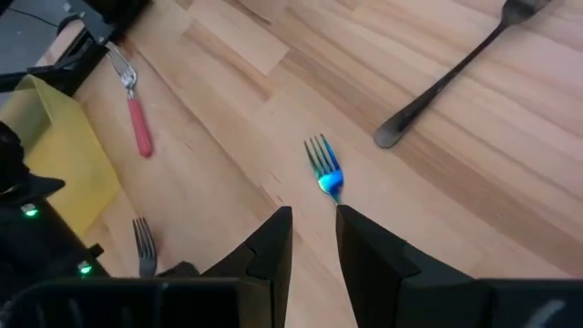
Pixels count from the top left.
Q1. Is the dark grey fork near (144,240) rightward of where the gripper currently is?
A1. no

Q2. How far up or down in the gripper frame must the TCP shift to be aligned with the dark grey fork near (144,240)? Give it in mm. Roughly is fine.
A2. 143 mm down in the tool frame.

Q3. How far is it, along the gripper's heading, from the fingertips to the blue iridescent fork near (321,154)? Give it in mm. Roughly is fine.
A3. That'd be 171 mm.

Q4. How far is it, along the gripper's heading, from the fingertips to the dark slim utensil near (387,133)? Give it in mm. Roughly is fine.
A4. Estimated 159 mm.

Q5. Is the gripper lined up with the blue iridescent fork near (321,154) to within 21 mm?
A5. no

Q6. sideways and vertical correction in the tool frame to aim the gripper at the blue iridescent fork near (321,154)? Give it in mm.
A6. Move the gripper 19 mm right and 33 mm down.

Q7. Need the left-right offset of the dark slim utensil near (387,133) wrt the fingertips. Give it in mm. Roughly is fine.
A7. About 76 mm right, I think.

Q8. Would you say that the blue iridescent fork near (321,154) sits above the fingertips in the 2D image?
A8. Yes.

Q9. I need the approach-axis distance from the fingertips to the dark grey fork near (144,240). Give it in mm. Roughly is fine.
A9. That'd be 189 mm.

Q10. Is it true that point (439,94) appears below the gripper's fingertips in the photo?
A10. No.

